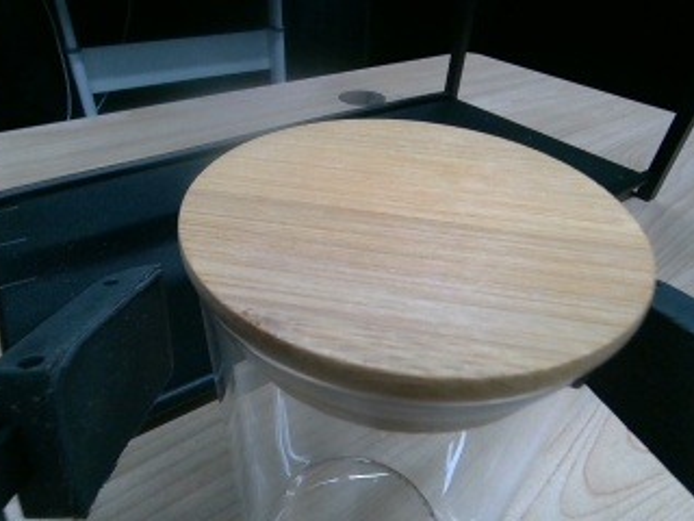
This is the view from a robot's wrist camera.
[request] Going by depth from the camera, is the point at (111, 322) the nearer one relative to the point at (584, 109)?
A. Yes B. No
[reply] A
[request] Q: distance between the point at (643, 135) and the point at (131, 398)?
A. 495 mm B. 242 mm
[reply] A
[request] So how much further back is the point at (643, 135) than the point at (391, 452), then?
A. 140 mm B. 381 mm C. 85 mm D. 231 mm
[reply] B
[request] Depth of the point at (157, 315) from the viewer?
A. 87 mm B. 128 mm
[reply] A
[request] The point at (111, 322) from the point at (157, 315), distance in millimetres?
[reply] 16 mm
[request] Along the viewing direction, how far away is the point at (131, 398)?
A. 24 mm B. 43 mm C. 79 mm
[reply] C
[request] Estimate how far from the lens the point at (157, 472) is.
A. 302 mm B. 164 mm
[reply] B
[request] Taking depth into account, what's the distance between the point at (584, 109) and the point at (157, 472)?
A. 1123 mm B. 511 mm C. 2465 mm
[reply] B
